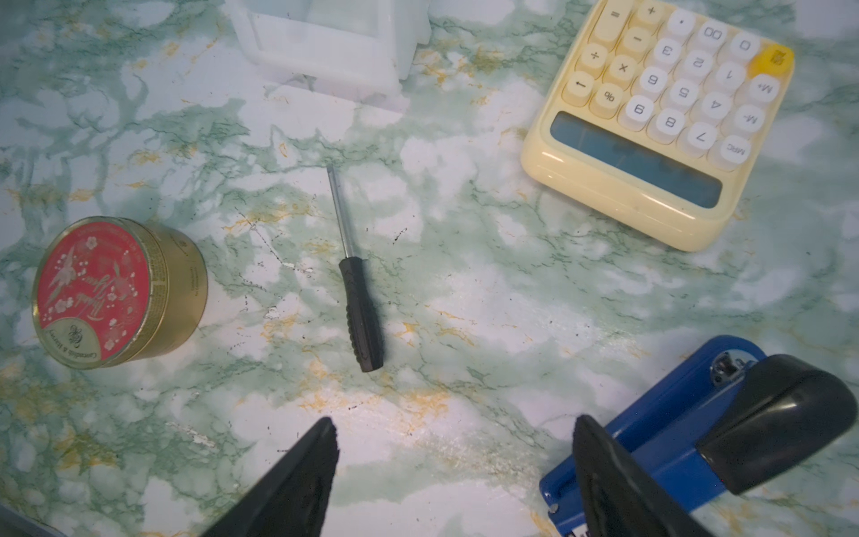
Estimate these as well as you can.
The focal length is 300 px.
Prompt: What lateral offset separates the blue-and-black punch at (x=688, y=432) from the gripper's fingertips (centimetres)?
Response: 12 centimetres right

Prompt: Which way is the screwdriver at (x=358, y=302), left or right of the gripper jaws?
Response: left

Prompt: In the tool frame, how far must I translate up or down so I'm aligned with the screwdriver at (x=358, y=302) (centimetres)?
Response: 3 centimetres down

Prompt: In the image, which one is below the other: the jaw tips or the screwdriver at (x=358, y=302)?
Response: the jaw tips

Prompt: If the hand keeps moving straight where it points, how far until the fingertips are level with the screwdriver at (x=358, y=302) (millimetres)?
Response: ~109 millimetres

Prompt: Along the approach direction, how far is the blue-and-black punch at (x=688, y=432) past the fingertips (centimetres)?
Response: ~3 centimetres

